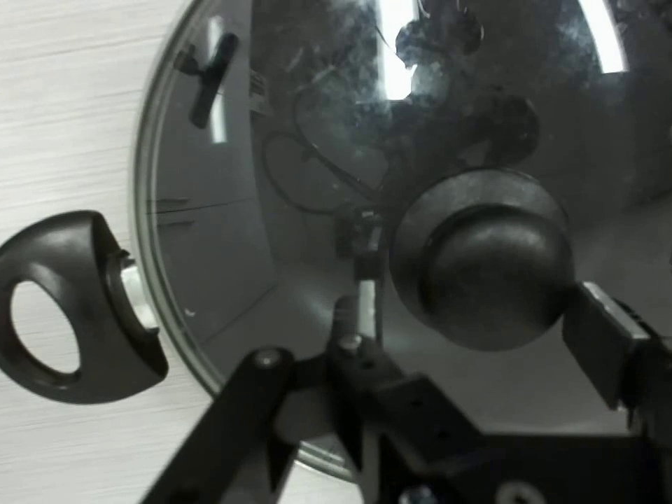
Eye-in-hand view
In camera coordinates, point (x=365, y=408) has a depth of 0.10 m.
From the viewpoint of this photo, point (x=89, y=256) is 0.22 m away.
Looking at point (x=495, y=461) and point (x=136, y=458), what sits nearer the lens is point (x=495, y=461).
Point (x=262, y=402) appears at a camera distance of 0.10 m.
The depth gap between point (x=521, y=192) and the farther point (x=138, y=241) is 0.06 m.
